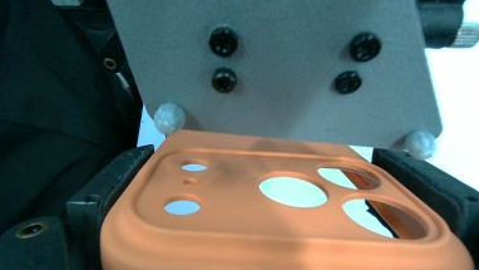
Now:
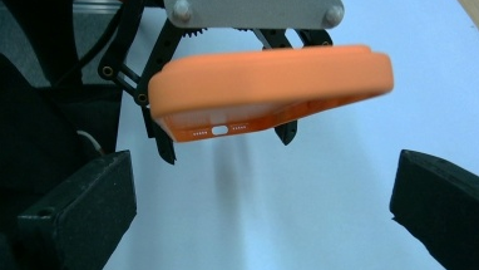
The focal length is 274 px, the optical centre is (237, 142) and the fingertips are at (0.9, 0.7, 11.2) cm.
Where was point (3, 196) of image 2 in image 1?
[31, 133]
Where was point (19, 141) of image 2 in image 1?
[45, 76]
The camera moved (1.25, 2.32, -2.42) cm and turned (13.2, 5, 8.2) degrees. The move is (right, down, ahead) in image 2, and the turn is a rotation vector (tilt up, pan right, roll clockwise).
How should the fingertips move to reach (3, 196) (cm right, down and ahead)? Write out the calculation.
Same point in image 1: (31, 133)
Lens distortion: small
With the camera's turn undone = (31, 133) rotated by (-13.2, -5, -8.2) degrees = (-11, 233)
Parallax in y = 233 - 196 = 37 px
Pixels from centre = 233 - 142 = 91 px
Depth = (focal length * move down - pixels from centre * move ahead) / parallax = (274 * 2.32 - 91 * (-2.42)) / 37 = (635.68 - (-220.22)) / 37 = 855.9 / 37 = 23.1 cm
Right of the camera ≈ -20.0 cm
Down from the camera ≈ 4.6 cm
From the fingertips = (right, down, depth) - fingertips = (-20.0, 4.6, 23.1) - (0.9, 0.7, 11.2) = (-20.9, 3.9, 11.9) cm
Would the fingertips close on that exact spot? no
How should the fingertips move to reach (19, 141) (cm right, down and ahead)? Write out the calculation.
Same point in image 1: (45, 76)
Lens distortion: small
With the camera's turn undone = (45, 76) rotated by (-13.2, -5, -8.2) degrees = (7, 169)
Parallax in y = 169 - 141 = 28 px
Pixels from centre = 169 - 142 = 27 px
Depth = (focal length * move down - pixels from centre * move ahead) / parallax = (274 * 2.32 - 27 * (-2.42)) / 28 = (635.68 - (-65.34)) / 28 = 701.02 / 28 = 25.0 cm
Right of the camera ≈ -20.2 cm
Down from the camera ≈ -0.1 cm
From the fingertips = (right, down, depth) - fingertips = (-20.2, -0.1, 25.0) - (0.9, 0.7, 11.2) = (-21.1, -0.8, 13.8) cm
Would the fingertips close on that exact spot? no
